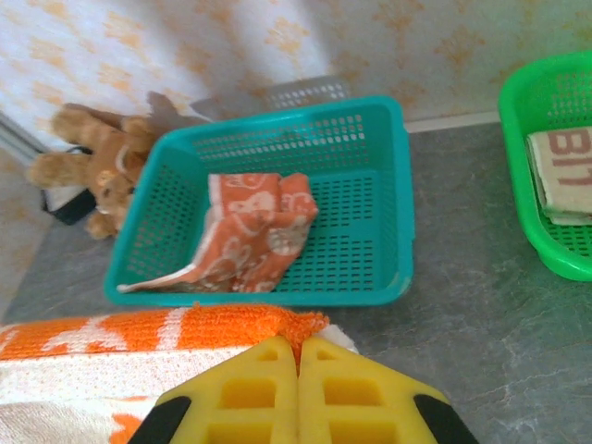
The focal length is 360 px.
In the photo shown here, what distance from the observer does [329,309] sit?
1.430ft

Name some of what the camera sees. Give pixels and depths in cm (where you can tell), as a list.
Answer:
- held towel (157, 338): 10.6 cm
- teal basket (259, 286)

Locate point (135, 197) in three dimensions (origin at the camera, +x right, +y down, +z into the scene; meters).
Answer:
(-0.220, -0.029, 0.483)

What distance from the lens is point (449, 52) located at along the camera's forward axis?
465mm

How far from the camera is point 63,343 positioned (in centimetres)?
11.5

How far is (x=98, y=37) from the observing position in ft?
1.65

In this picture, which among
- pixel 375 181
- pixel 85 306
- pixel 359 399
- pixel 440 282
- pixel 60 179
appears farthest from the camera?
pixel 60 179

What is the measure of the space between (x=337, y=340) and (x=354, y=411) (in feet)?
0.11

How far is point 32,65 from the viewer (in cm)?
55.6

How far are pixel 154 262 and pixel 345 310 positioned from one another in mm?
258

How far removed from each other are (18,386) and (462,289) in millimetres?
394

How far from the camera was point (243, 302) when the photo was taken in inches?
14.21

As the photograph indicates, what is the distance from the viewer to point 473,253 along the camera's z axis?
0.42m

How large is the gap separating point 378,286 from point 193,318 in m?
0.35

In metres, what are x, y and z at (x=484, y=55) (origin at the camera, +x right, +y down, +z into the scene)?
(0.238, -0.211, 0.462)

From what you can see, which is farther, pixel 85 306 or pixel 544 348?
pixel 85 306

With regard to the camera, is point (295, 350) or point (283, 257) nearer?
point (295, 350)

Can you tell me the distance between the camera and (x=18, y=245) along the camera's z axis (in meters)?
0.69
